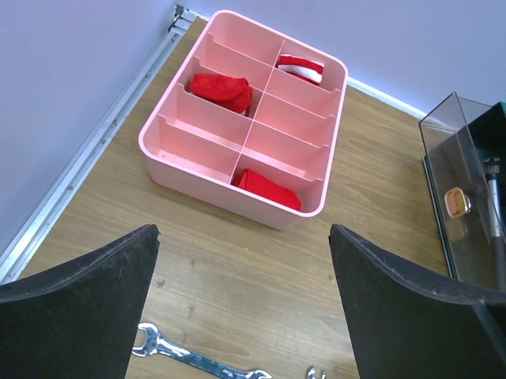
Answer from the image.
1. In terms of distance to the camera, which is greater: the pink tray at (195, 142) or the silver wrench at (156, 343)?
the pink tray
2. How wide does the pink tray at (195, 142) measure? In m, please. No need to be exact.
0.24 m
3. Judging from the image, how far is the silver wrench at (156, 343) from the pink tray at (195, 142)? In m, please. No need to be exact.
0.25 m
